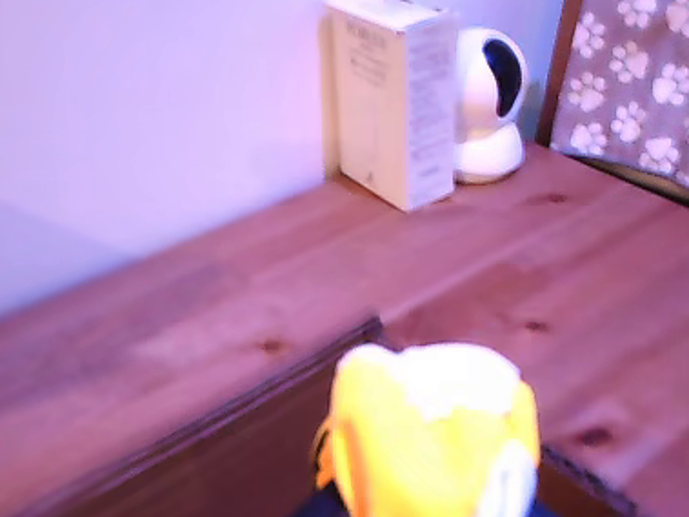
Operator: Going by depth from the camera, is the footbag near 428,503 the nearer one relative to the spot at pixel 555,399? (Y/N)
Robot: Y
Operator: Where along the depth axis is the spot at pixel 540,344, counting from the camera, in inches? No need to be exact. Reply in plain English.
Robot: The distance from the camera to the spot at pixel 540,344 is 20 in.
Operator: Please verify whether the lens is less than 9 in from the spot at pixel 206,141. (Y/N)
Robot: N
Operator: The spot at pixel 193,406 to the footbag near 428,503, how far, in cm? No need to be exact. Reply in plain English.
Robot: The Euclidean distance from the spot at pixel 193,406 to the footbag near 428,503 measures 40 cm.
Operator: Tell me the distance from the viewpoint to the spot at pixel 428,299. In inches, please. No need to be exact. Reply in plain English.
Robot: In this image, the depth of the spot at pixel 428,299 is roughly 22 in.
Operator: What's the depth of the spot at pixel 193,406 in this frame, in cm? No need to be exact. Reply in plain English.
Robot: The estimated depth of the spot at pixel 193,406 from the camera is 48 cm.
